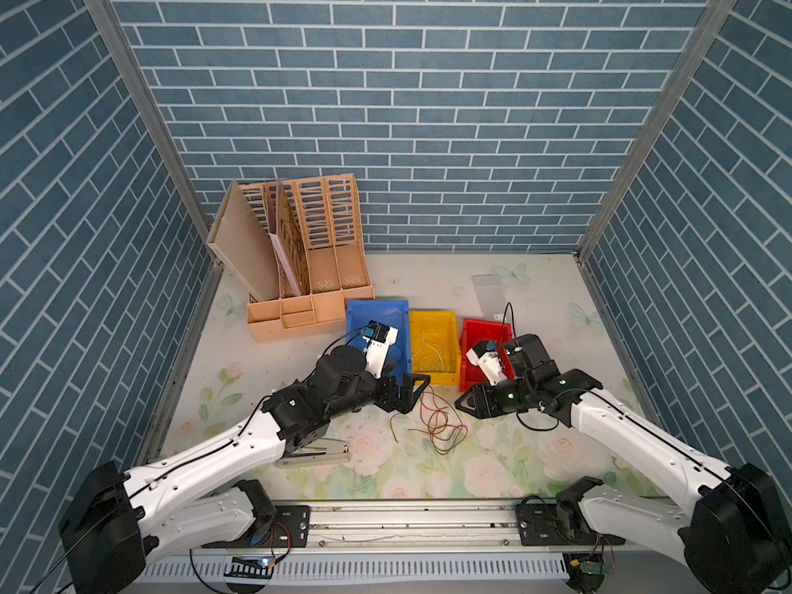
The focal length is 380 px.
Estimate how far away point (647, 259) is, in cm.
97.9
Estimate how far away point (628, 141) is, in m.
0.990
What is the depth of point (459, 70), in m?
0.850
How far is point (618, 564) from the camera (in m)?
0.705
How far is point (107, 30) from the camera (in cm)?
76.6
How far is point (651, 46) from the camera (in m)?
0.820
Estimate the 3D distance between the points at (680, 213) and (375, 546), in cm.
96.3
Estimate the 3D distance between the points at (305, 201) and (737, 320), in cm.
100.8
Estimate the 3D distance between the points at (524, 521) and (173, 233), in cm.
107.7
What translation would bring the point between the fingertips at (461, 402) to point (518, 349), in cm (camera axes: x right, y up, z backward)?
7.1, 13.8, 14.5
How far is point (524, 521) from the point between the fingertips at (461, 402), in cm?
24.8
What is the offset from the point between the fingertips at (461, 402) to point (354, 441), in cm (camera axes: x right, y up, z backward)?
-23.2, -9.8, -4.3
